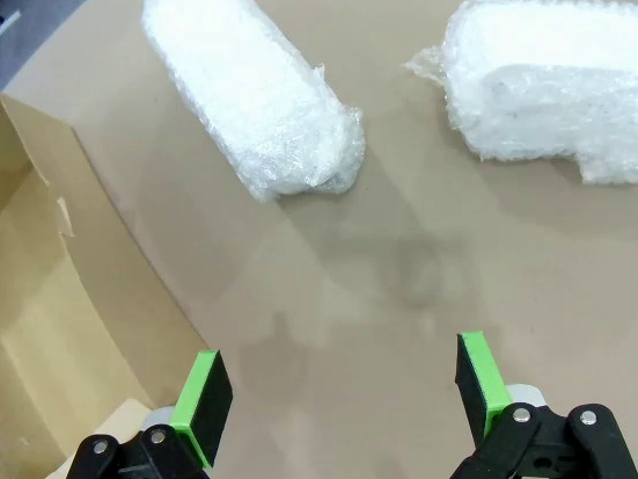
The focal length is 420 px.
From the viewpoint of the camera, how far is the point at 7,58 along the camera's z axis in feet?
5.34

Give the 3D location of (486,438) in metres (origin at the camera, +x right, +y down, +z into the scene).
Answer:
(0.037, 0.044, 0.081)

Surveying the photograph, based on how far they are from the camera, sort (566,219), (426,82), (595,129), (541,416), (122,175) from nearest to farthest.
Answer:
(541,416)
(595,129)
(566,219)
(426,82)
(122,175)

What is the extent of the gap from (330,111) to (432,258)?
0.363 feet

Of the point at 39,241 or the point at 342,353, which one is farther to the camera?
the point at 39,241

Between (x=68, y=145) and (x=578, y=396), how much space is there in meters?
0.40

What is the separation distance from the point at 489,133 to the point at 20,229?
365 millimetres

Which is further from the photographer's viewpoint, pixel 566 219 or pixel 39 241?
pixel 39 241

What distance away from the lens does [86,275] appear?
199mm

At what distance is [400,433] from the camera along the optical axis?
236mm

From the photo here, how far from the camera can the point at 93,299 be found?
193 mm

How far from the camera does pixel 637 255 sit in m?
0.21

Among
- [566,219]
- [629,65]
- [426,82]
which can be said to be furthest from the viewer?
[426,82]

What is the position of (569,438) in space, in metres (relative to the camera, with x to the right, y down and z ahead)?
(0.059, 0.048, 0.081)

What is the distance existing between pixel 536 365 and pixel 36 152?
339 millimetres

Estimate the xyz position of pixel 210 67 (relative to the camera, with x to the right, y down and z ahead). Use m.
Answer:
(-0.055, -0.085, 0.194)

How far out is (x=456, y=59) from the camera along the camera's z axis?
0.585 feet

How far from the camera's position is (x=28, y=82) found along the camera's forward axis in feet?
1.07

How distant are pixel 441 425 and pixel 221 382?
162 millimetres

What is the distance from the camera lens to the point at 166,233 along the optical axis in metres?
0.28

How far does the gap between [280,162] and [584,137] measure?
15.2 cm

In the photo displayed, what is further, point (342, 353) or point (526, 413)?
point (342, 353)

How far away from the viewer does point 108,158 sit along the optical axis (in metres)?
0.29
